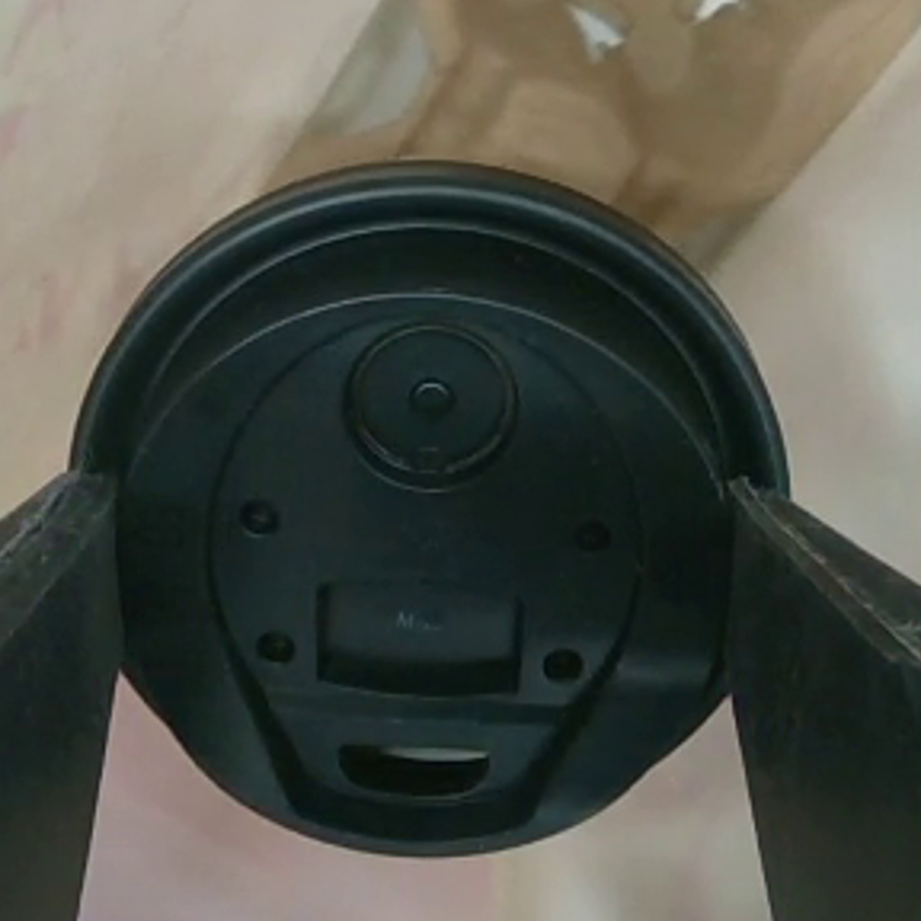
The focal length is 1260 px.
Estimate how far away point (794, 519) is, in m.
0.13
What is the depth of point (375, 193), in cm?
14.0
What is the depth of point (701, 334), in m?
0.14
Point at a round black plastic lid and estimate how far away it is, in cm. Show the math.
Location: (426, 423)
Endpoints: (364, 172), (520, 841)
Size in the image = sqrt((520 - 364)^2 + (841 - 172)^2) = 687 px
Real size ≈ 8.3 cm
Distance = focal length * real size / size in the image = 1260 * 8.3 / 687 = 15.2 cm
